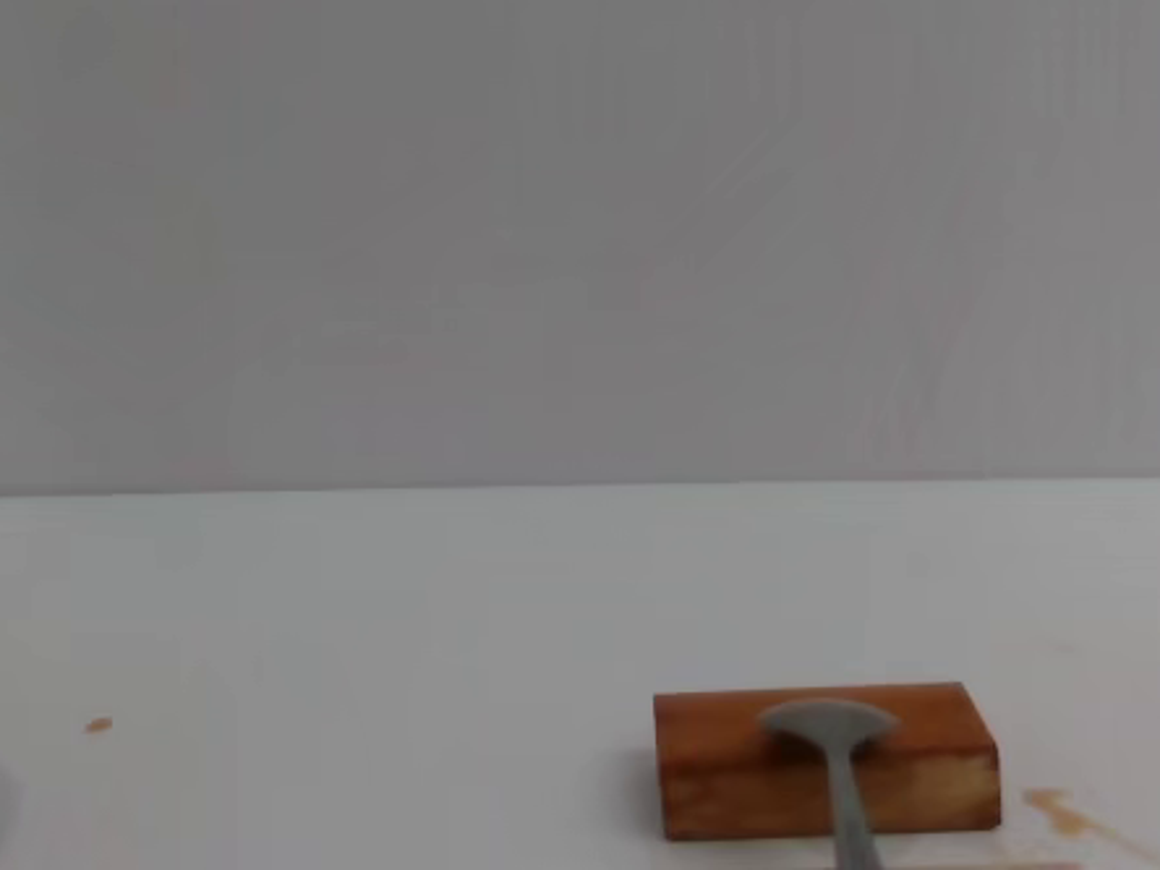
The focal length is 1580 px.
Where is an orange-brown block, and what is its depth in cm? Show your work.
Pixel: (735, 779)
Edges: (658, 767), (995, 755)
Size in pixels = sqrt((995 - 658)**2 + (767 - 755)**2) = 337 px
Real size ~ 6.1 cm
Distance = focal length * real size / size in pixels = 1580 * 6.1 / 337 = 28.6 cm
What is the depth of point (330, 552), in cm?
45.1
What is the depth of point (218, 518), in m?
0.485
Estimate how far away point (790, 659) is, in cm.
36.6
